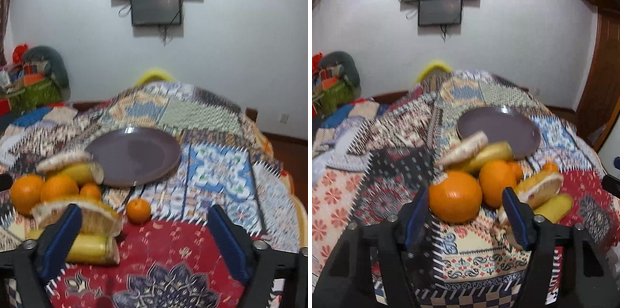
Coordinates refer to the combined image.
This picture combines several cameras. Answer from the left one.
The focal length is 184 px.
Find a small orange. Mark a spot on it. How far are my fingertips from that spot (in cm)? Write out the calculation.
Where the fingertips would meet: at (145, 211), depth: about 12.9 cm
Small orange: at (138, 210), depth: about 22.9 cm
Ahead = object depth - fingertip depth = 22.9 - 12.9 = 10.0 cm
Right of the fingertips: about -0.8 cm
Down from the fingertips: about 2.7 cm
Total distance = sqrt(ahead^2 + right^2 + down^2) = sqrt(10.0^2 + (-0.8)^2 + 2.7^2) = 10.4 cm
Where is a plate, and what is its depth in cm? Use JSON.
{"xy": [136, 156], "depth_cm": 35.6}
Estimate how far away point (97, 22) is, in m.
1.220
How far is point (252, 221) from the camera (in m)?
0.237
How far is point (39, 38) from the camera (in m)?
1.355
